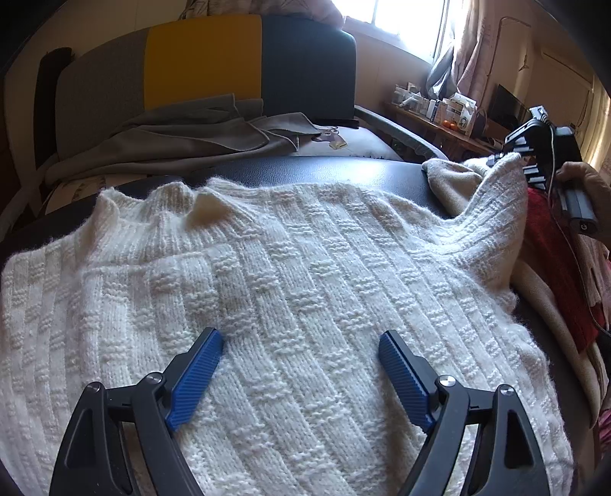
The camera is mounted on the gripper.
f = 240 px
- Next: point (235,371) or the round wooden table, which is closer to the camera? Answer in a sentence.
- I don't see a round wooden table.
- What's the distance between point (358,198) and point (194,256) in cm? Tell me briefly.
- 13.2 centimetres
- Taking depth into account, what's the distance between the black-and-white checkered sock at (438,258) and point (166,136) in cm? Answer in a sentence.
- I don't see a black-and-white checkered sock.
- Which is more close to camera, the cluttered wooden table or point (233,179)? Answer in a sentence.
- Point (233,179) is the nearer one.
